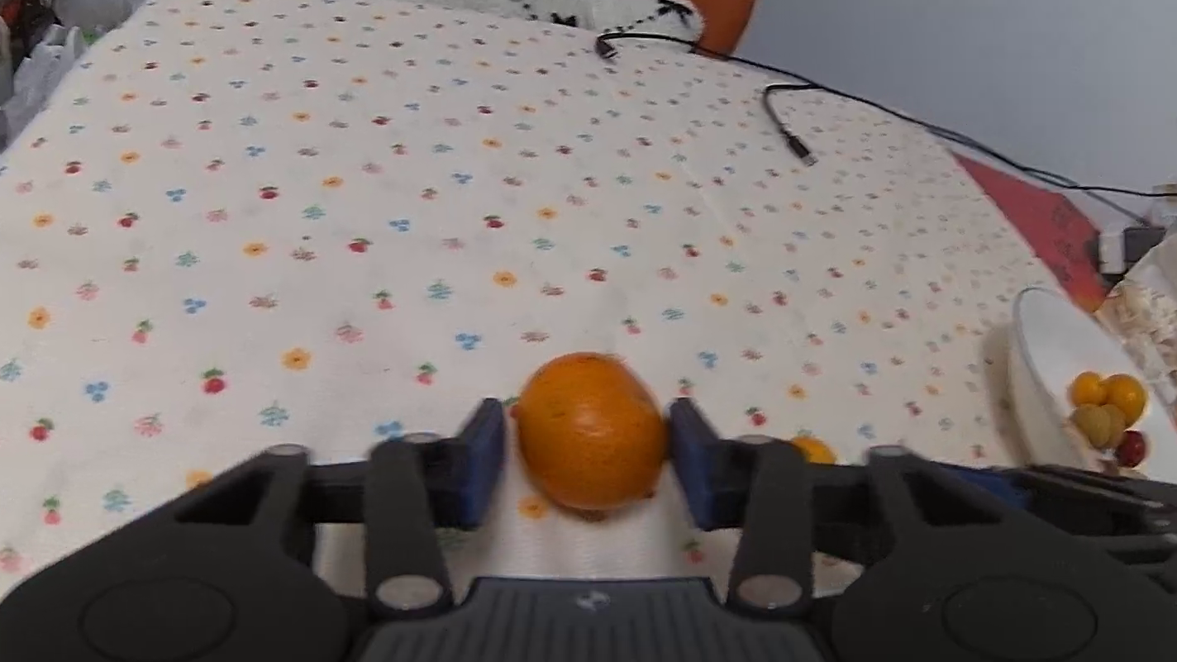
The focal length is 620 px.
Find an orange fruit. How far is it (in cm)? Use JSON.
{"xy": [593, 436], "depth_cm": 13.7}
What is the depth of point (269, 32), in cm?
29.0
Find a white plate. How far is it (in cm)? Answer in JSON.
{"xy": [1057, 343], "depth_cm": 30.6}
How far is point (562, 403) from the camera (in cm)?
14.2
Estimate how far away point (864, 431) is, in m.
0.222
